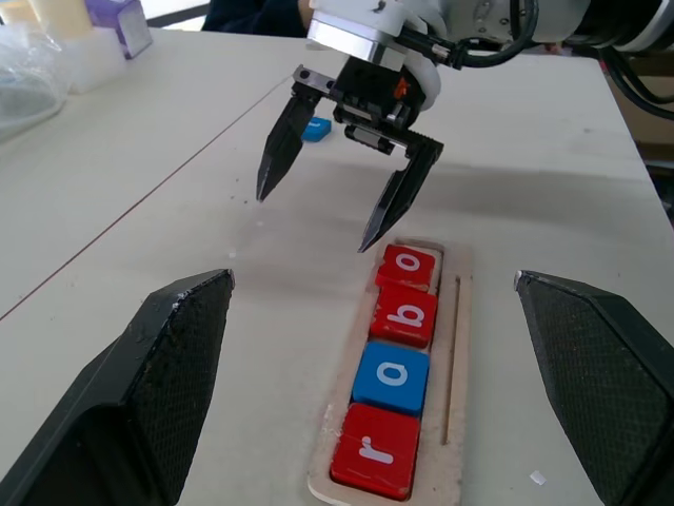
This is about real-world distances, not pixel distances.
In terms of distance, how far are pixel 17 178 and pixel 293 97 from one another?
241 mm

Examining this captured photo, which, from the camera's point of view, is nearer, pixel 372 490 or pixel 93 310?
pixel 372 490

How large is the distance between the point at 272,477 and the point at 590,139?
15.89 inches

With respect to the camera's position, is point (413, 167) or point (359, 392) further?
point (413, 167)

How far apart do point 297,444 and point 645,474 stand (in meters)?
0.13

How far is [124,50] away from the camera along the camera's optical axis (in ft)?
1.78

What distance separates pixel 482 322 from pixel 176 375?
0.614 feet

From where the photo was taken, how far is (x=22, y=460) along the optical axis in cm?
5.3

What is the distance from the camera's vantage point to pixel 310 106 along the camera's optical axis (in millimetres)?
267

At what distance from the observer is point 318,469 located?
0.530ft

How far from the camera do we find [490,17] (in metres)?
0.23

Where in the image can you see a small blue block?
(315,128)

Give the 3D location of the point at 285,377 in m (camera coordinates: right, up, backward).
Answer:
(-0.023, -0.056, -0.195)

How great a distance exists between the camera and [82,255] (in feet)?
0.85

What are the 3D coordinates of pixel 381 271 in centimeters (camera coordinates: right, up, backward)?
(2.7, -0.7, -23.9)

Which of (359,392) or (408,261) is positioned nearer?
(359,392)

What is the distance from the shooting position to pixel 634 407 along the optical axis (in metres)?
0.06

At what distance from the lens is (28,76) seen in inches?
15.63
